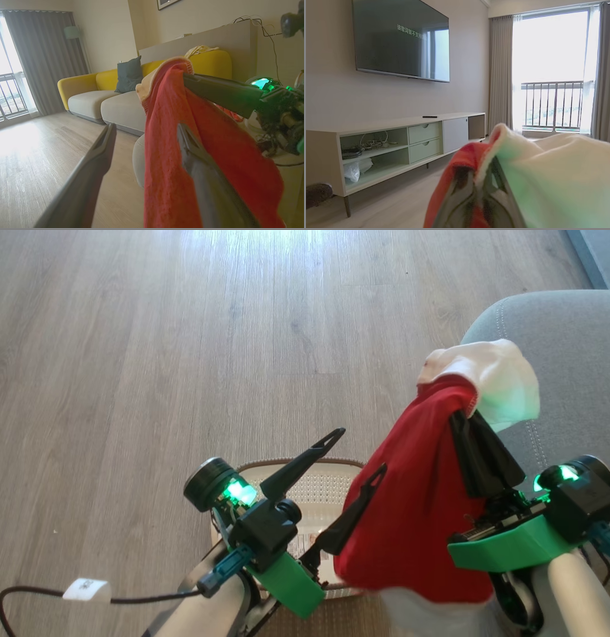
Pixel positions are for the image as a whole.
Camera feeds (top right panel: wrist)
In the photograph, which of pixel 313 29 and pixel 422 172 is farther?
pixel 422 172

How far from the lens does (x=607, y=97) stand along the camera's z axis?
302.4 cm

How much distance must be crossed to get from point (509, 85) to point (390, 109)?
223.5 centimetres

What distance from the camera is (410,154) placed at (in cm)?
169.6

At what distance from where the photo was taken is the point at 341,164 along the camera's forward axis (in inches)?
48.35

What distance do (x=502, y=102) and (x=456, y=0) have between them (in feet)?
5.50

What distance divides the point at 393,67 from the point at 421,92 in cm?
49.8

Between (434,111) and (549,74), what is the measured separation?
210.2cm

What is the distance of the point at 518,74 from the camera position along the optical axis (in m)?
3.71

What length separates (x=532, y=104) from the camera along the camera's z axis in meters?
3.72

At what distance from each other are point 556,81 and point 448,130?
2.28 m

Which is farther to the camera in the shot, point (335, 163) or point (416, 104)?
point (416, 104)

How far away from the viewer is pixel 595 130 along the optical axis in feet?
10.19

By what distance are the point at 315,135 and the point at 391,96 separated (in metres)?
0.78

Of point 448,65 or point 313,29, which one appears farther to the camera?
point 448,65

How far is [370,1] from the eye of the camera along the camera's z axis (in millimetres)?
1693

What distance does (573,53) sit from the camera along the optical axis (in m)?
3.35

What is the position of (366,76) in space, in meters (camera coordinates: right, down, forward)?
(-0.683, -0.275, 1.765)

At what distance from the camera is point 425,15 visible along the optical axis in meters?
2.22

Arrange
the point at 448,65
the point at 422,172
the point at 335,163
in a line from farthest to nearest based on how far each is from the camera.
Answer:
the point at 448,65 → the point at 422,172 → the point at 335,163

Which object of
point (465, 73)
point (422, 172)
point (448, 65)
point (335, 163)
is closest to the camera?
point (335, 163)

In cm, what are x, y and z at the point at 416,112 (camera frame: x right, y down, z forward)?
(-40.7, -0.4, 225.8)

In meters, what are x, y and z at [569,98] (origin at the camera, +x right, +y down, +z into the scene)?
(1.766, -0.235, 3.419)
